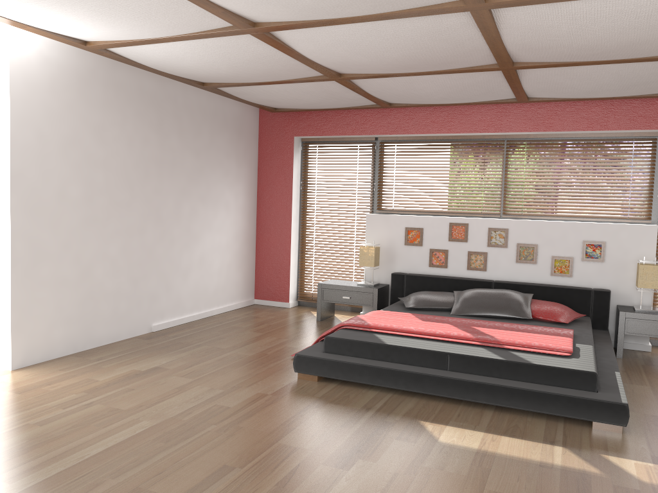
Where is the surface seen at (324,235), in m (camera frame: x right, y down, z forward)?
(-0.05, -0.13, 7.00)

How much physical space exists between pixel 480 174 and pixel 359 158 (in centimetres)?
142

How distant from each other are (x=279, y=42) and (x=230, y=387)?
2382 mm

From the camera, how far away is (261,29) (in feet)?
11.7

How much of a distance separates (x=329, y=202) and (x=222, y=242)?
139 centimetres

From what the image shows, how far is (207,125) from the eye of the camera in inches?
241

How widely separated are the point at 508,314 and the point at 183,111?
12.2ft

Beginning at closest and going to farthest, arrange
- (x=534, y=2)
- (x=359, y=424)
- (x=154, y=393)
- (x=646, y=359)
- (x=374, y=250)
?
1. (x=534, y=2)
2. (x=359, y=424)
3. (x=154, y=393)
4. (x=646, y=359)
5. (x=374, y=250)

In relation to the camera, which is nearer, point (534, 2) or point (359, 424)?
point (534, 2)

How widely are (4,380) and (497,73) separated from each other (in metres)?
4.31

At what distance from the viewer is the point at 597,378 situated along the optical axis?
11.5 ft

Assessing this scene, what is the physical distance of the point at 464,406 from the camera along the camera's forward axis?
147 inches

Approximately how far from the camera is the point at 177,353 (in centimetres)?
477

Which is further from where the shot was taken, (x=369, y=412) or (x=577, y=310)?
(x=577, y=310)

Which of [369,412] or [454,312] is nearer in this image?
[369,412]

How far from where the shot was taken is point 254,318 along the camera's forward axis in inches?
250

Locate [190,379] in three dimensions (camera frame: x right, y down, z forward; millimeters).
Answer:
(-995, 953, 4094)

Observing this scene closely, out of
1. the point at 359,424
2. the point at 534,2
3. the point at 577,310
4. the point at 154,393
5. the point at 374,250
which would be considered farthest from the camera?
the point at 374,250

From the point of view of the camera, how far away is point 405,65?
13.8ft

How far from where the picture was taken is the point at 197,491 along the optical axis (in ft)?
8.24

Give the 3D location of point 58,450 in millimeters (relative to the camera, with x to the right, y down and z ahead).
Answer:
(-1361, 1029, 2864)

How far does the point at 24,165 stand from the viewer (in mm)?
4147

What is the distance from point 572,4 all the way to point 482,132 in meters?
3.08
